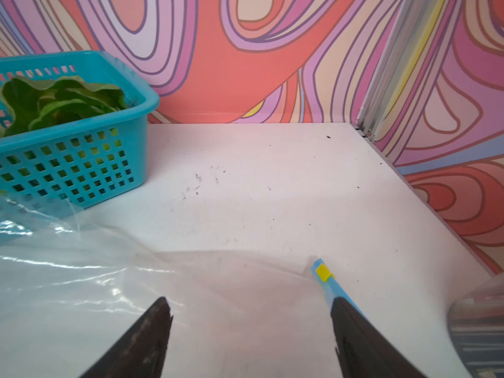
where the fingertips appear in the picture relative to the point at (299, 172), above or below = Below
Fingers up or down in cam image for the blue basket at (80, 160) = Up
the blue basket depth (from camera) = 206 mm
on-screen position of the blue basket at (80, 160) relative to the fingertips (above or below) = Above
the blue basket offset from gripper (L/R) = 166 mm left
